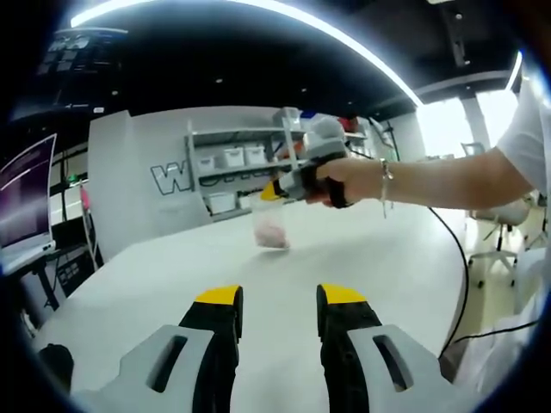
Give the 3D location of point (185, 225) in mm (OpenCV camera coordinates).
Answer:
(-760, 158, 1353)

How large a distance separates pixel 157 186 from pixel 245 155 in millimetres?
1400

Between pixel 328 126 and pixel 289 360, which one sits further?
pixel 328 126

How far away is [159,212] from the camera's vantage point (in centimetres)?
130.2

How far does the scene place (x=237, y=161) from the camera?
2329 millimetres

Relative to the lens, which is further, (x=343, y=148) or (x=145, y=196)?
(x=145, y=196)

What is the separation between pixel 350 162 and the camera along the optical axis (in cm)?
24.9

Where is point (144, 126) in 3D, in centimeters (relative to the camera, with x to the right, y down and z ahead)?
(-210.3, -124.5, 208.4)

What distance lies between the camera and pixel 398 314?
11.9cm

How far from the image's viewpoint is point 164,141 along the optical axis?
2305mm

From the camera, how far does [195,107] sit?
2.567 meters

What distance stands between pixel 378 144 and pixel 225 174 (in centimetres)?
449.1

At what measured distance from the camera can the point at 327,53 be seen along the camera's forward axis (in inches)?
81.10

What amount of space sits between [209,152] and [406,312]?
115.74 inches

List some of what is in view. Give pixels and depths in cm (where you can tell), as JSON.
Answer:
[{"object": "grey partition wall", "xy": [142, 172], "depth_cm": 211.6}, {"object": "long curved light strip", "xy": [345, 42]}, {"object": "monitor", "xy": [27, 198]}, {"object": "black cable", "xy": [466, 268]}]

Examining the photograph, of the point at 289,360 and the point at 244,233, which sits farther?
the point at 244,233

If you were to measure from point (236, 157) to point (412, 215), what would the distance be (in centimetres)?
224.0

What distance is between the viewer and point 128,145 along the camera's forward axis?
194.6 centimetres
